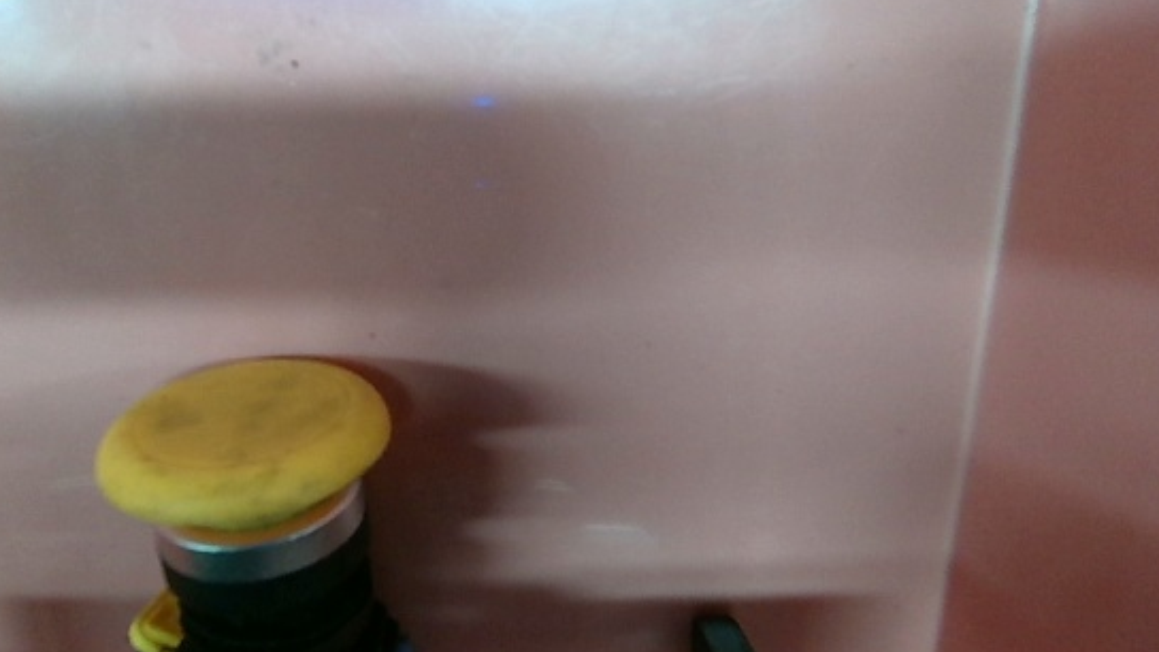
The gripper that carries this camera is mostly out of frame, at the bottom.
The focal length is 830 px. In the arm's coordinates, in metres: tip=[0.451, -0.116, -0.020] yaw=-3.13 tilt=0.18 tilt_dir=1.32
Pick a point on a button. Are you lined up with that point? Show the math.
Button: pixel (256, 516)
Going straight down, the gripper lands at: (451, 635)
Error right in the picture ≈ -0.019 m
Error up in the picture ≈ 0.051 m
Picture right, in the arm's axes = (cos(yaw), sin(yaw)) = (cos(-3.13), sin(-3.13)) = (-1.000, -0.012)
Picture up, in the arm's axes = (-sin(yaw), cos(yaw)) = (0.012, -1.000)
Move = error right · picture right + error up · picture up = -0.019 · (-1.000, -0.012) + 0.051 · (0.012, -1.000) = (0.020, -0.051) m
New position = tip + move = (0.451, -0.116) + (0.020, -0.051) = (0.471, -0.167) m
Length of the move = √(0.020² + (-0.051)²) = 0.055 m
Lined up (within 0.02 m)? 0.055 ≥ 0.02, so no
